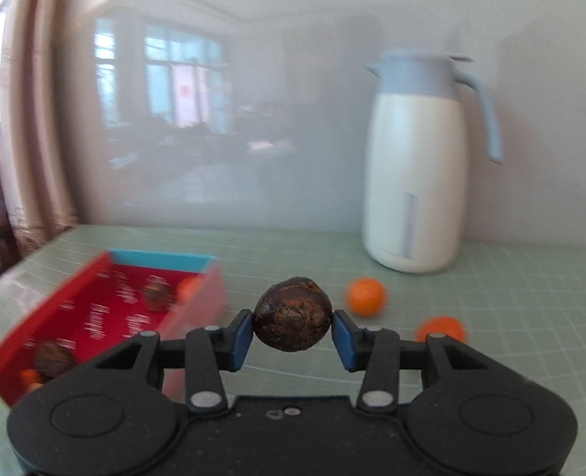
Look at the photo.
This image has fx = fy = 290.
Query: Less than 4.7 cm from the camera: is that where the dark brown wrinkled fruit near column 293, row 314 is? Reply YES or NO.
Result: NO
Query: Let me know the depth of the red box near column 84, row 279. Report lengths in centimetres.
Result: 28.0 cm or so.
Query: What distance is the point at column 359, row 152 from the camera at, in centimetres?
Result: The point at column 359, row 152 sits about 42.5 cm away.
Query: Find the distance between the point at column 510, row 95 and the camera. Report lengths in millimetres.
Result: Somewhere near 313 mm.
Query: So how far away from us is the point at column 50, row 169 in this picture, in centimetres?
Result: Approximately 53.8 cm.
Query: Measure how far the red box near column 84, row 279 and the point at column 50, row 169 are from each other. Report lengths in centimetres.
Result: 51.0 cm or so.
